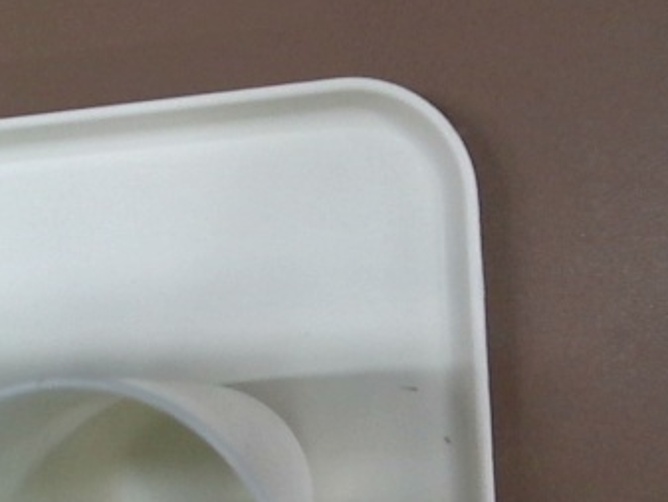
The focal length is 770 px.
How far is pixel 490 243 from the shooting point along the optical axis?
0.201 meters

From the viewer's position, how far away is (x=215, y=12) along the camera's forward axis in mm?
224

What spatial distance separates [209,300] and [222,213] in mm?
24

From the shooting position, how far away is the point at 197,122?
0.216 m

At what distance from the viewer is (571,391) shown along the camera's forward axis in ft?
0.633

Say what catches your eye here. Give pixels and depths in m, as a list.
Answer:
- tray [197,205]: 0.216 m

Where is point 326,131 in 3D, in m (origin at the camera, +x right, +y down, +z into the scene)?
(-0.002, -0.032, 0.209)

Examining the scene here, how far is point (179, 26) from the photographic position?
226mm

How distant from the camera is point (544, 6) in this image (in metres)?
0.205

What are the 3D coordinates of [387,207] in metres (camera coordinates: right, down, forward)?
(0.014, -0.011, 0.203)

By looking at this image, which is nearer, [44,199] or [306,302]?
[306,302]

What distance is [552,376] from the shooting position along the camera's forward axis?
0.194m

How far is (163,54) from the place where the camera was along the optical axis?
0.742ft

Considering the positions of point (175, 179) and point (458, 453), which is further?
point (175, 179)

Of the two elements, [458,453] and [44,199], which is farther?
[44,199]

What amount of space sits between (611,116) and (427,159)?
0.049 meters

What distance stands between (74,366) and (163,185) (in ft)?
0.190

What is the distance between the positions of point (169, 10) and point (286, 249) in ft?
0.263
